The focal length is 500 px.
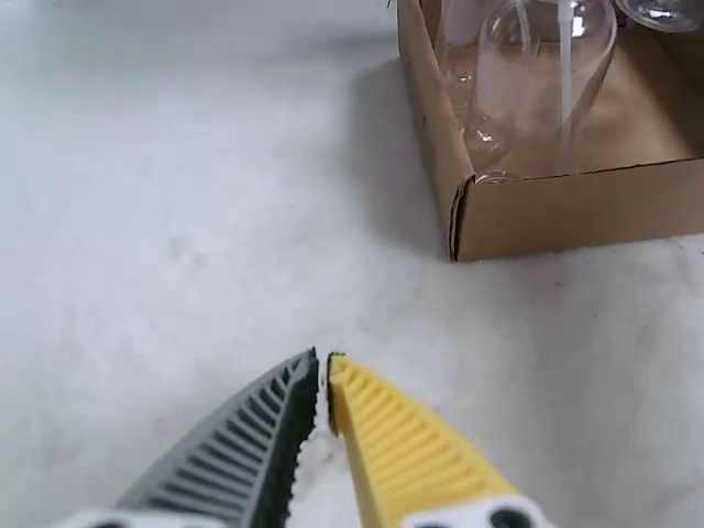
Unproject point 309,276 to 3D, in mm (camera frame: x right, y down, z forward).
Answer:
(-19, 5, 213)

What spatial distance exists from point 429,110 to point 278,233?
0.085 metres

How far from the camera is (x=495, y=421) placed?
176mm

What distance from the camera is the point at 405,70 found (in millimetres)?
277

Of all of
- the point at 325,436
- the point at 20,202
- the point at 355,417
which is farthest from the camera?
the point at 20,202

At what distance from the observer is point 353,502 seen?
16.3 centimetres

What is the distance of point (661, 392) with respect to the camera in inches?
7.05

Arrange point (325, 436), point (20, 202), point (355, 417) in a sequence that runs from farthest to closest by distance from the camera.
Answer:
point (20, 202)
point (325, 436)
point (355, 417)

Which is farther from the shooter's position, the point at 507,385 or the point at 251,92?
the point at 251,92

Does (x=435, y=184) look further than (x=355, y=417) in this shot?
Yes

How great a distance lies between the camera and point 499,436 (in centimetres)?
17.3

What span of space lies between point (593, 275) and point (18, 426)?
23.2 cm

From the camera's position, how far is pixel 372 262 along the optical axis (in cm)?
21.5

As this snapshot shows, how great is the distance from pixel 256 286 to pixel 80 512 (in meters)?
0.100

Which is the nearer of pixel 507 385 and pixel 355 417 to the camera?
pixel 355 417

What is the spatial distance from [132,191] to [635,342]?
0.232 meters

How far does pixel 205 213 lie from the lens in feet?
0.770

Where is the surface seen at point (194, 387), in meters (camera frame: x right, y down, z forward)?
(-0.061, 0.047, 0.189)

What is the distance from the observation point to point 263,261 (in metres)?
0.218

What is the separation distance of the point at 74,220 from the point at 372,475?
0.209 meters

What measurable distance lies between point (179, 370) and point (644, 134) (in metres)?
0.239

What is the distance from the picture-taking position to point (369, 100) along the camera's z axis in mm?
272

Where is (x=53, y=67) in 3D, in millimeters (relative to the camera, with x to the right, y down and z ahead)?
(-184, -120, 303)
